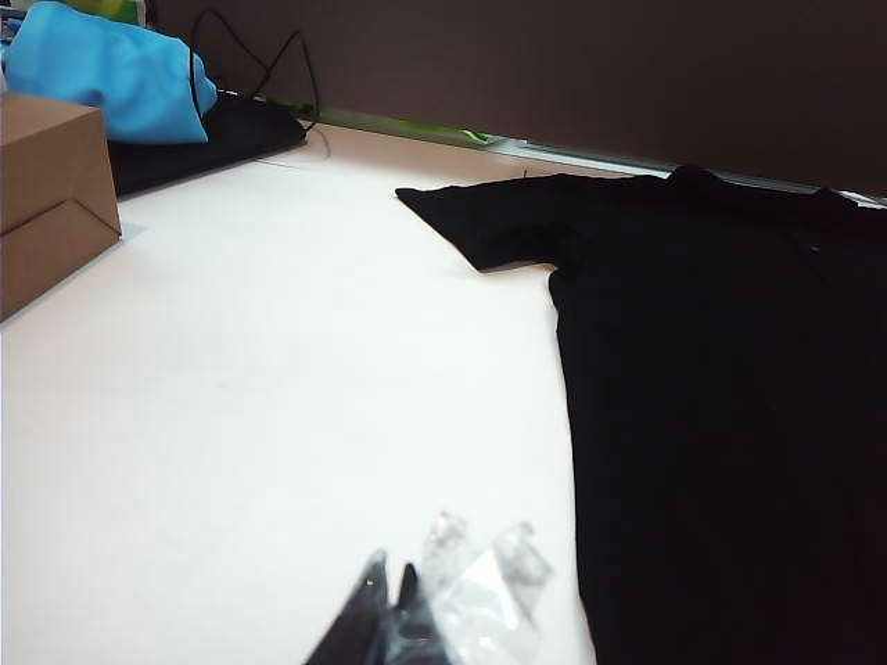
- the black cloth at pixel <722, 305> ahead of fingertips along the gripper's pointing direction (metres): 0.351
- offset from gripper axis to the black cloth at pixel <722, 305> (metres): right: 0.201 / down: 0.126
